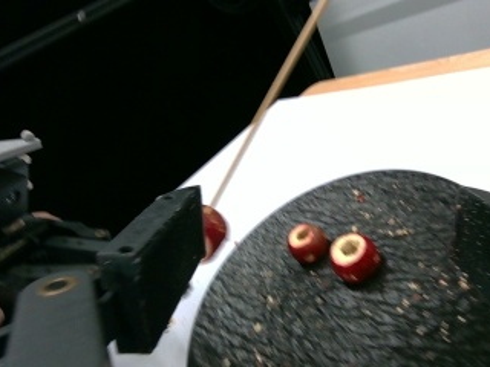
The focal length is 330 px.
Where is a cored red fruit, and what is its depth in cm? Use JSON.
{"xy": [357, 260], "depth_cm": 20.2}
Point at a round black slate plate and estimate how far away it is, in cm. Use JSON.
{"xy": [284, 317], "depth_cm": 21.9}
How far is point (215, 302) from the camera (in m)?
0.249
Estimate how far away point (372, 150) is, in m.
0.343
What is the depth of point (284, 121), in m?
0.566
